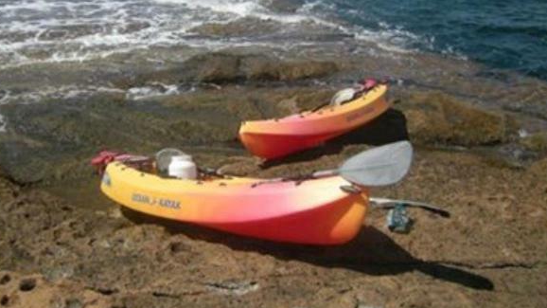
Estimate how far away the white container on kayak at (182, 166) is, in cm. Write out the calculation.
Edge pixels: (167, 169), (197, 169)
Physical size ≈ 35.2 cm
Size in pixels = 197 - 167 = 30 px
Focal length ≈ 580 px
Depth = focal length × physical size / size in pixels = 580 × 35.2 / 30 = 680.5 cm
